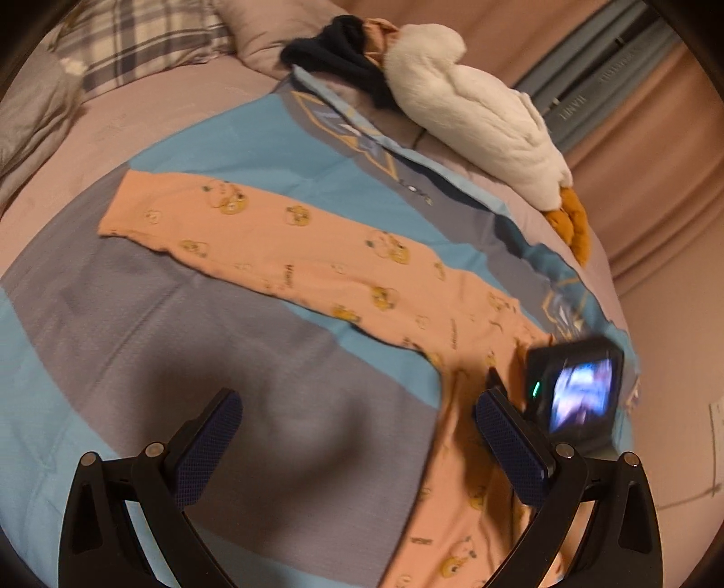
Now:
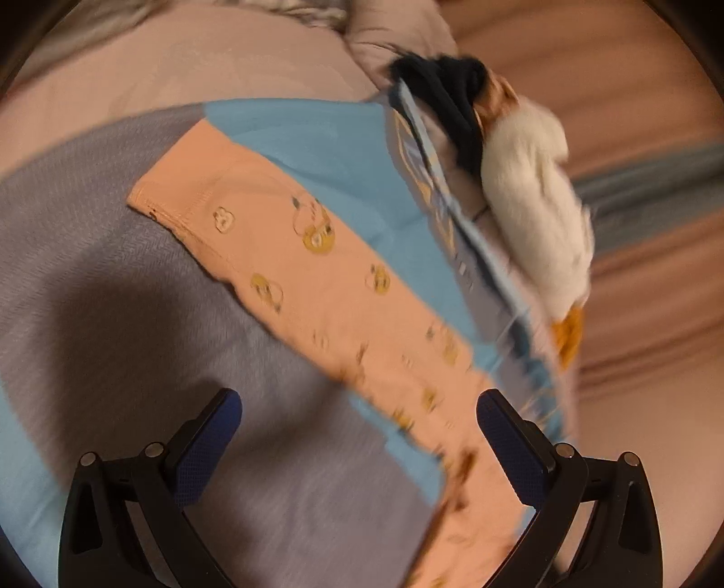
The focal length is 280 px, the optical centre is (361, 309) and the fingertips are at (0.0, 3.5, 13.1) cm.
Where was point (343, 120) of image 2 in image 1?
[242, 119]
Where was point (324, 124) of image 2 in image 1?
[225, 129]
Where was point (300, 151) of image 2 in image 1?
[205, 156]
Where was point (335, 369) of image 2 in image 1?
[262, 286]
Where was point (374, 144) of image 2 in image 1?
[275, 125]
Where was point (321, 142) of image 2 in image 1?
[222, 143]
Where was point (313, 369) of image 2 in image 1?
[242, 289]
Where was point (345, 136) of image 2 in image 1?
[247, 129]
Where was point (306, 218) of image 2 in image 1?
[217, 195]
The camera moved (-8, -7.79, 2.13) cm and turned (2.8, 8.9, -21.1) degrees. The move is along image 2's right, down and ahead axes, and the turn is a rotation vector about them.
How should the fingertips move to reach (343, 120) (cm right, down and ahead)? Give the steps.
Same point in image 1: (242, 119)
Lens distortion: too large to triangulate
Depth ≈ 22.7 cm
Right of the camera ≈ -1.7 cm
Down from the camera ≈ -18.5 cm
Offset = (right, down, depth) - fingertips = (-1.7, -18.5, 22.7) - (0.0, 3.5, 13.1) = (-1.7, -22.0, 9.6) cm
Between the fingers? no
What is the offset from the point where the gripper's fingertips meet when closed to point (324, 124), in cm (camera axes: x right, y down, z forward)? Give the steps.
Same point in image 1: (225, 129)
Lens distortion: too large to triangulate
Depth ≈ 20.5 cm
Right of the camera ≈ -3.2 cm
Down from the camera ≈ -16.4 cm
Offset = (right, down, depth) - fingertips = (-3.2, -16.4, 20.5) - (0.0, 3.5, 13.1) = (-3.2, -19.9, 7.4) cm
Between the fingers? no
